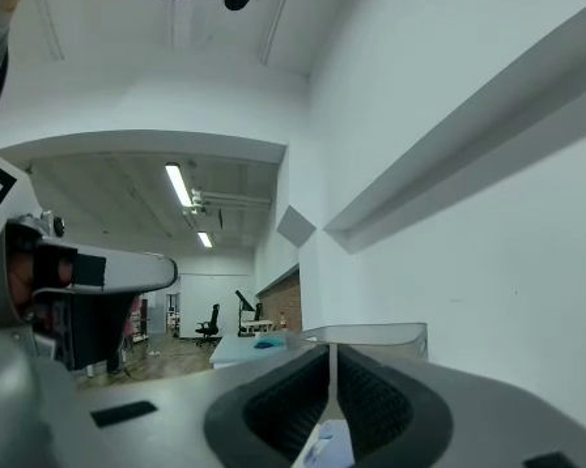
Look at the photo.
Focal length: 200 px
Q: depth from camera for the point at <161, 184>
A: 3577 mm
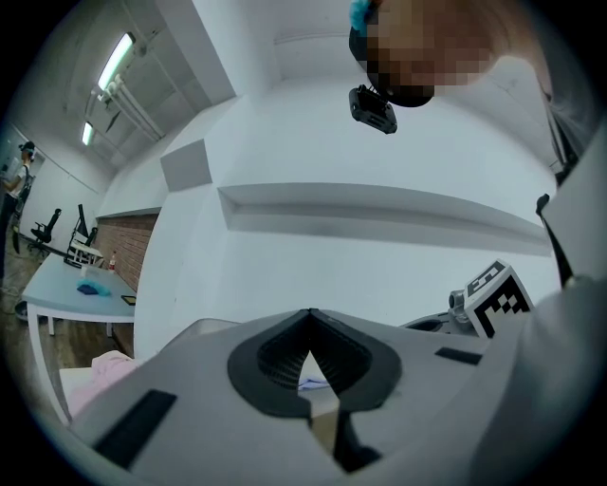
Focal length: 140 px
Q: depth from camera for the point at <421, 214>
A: 542 mm
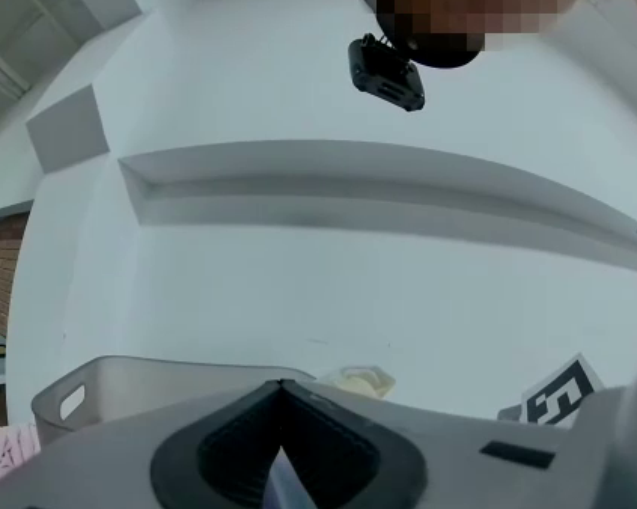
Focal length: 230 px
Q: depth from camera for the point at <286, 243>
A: 580 mm
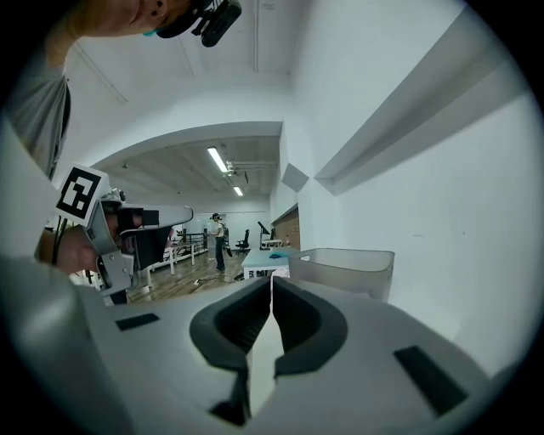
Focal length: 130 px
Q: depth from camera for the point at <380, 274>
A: 226 mm
